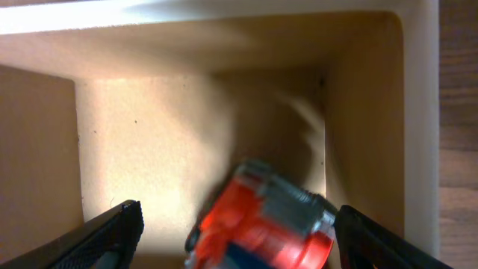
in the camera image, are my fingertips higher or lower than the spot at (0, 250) higher
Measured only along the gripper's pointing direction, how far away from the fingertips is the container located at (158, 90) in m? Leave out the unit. 0.099
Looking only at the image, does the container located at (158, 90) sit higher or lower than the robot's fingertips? higher
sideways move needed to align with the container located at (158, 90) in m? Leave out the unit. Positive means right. -0.057
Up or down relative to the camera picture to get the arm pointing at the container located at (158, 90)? up
